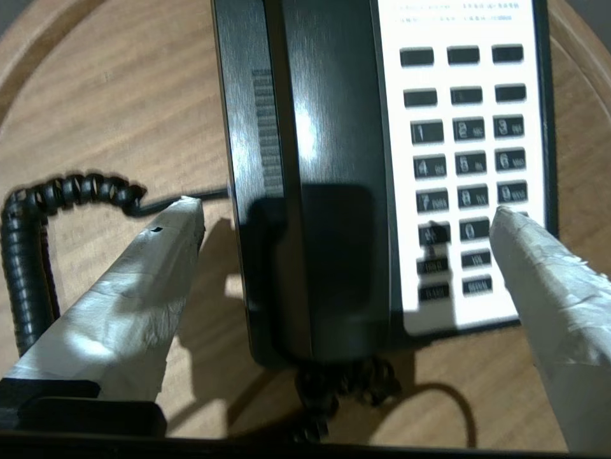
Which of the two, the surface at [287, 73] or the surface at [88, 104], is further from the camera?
the surface at [88, 104]

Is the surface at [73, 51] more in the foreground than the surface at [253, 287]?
no

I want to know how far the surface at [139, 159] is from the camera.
approximately 204 mm

